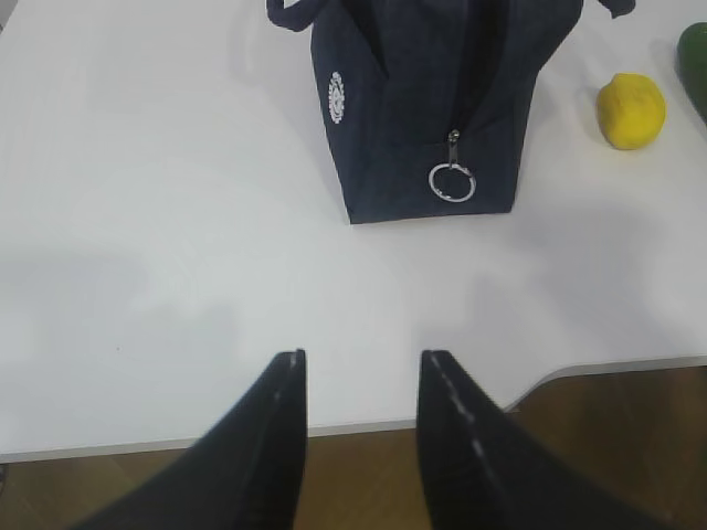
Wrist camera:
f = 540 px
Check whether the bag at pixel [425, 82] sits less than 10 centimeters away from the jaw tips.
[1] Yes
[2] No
2

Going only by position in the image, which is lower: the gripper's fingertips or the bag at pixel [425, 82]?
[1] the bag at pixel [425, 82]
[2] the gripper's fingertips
2

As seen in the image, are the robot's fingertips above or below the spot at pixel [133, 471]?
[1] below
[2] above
2

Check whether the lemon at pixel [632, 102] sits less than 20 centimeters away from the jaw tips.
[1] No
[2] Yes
1

